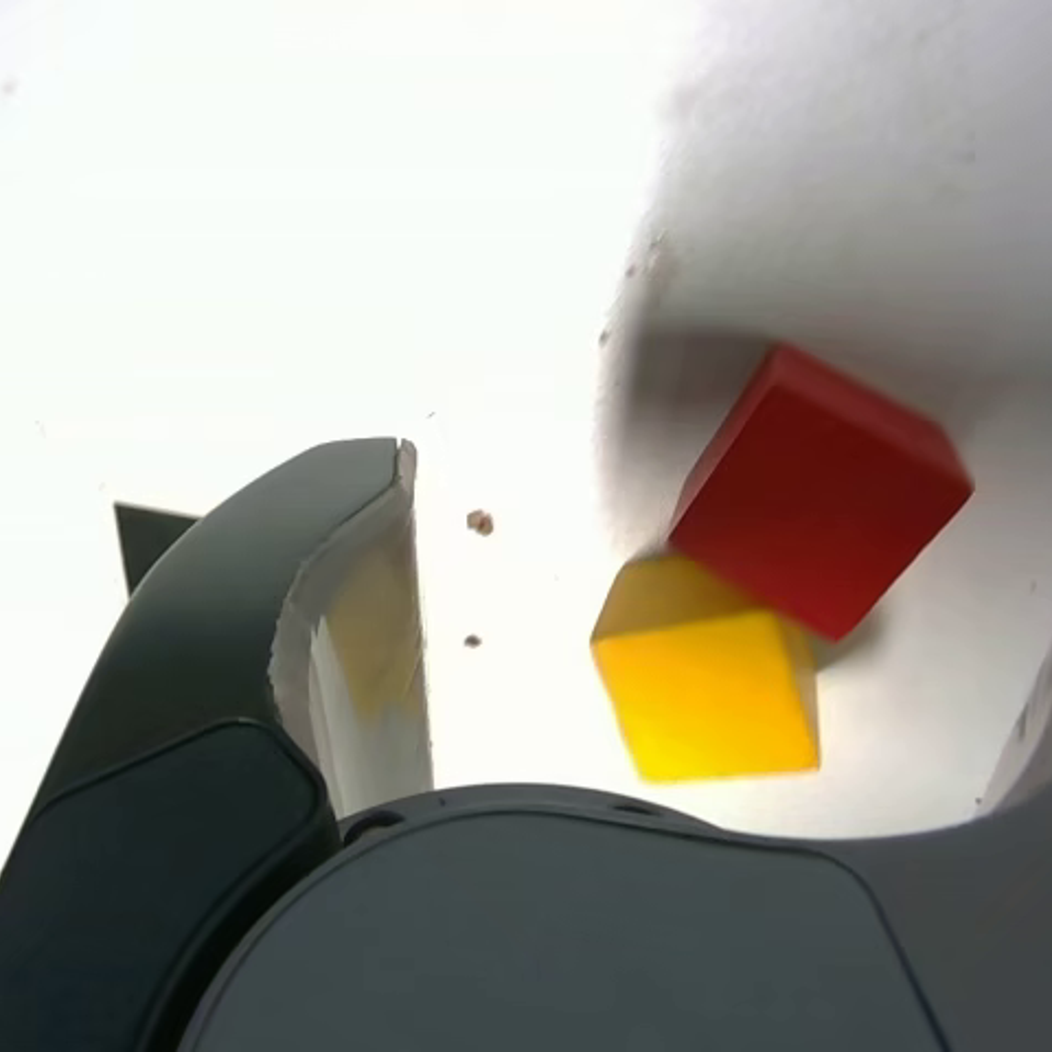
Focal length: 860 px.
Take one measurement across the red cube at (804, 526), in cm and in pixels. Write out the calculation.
Real size ≈ 4.9 cm
Edge pixels: (761, 599), (883, 396)
Apparent size = √((883 − 761)² + (599 − 396)²) = 237 px
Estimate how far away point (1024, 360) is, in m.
0.174
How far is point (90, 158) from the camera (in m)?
0.240
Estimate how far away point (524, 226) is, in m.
0.202
